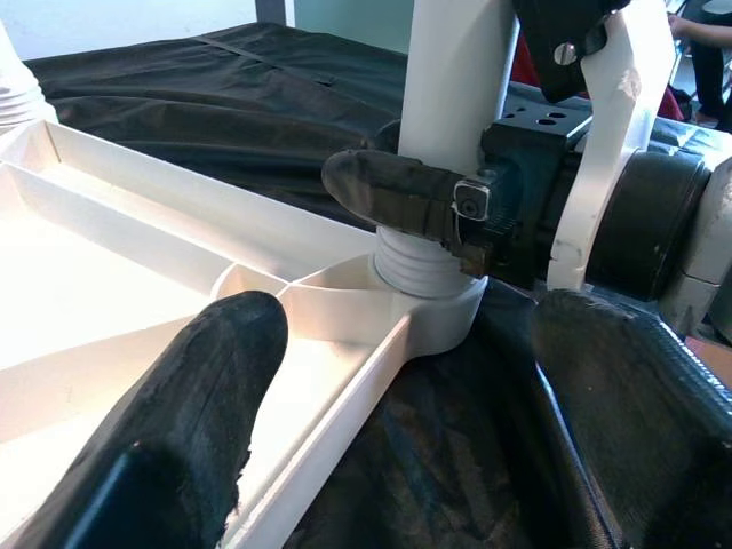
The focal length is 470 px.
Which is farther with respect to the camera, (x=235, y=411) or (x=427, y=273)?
(x=427, y=273)

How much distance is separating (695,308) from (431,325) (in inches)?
3.91

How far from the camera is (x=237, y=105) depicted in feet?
1.33

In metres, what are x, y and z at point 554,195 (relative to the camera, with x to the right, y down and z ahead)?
(0.057, -0.026, 0.146)

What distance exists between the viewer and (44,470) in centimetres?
14.6

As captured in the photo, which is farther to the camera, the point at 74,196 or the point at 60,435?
the point at 74,196

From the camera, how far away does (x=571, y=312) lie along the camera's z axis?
8.6cm

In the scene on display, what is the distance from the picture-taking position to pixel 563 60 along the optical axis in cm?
12.8

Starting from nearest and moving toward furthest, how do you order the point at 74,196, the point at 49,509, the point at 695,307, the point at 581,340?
the point at 49,509, the point at 581,340, the point at 695,307, the point at 74,196

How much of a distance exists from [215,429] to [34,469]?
0.12 meters

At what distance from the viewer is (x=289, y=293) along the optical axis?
0.19 metres

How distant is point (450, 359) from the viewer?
0.679ft

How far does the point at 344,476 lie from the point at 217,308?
0.344 feet

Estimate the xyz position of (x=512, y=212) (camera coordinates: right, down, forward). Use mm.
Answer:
(46, -22, 153)

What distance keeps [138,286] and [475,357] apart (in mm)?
161

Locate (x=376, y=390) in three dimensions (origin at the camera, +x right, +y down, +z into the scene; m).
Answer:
(0.002, 0.043, 0.179)

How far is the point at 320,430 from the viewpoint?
140 millimetres

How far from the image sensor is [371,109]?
1.329 feet

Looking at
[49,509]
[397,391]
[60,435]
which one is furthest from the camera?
[397,391]

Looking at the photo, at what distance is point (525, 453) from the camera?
17.1 cm

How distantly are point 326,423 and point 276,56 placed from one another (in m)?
0.51

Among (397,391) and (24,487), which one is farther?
(397,391)

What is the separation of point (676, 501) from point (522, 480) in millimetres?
111
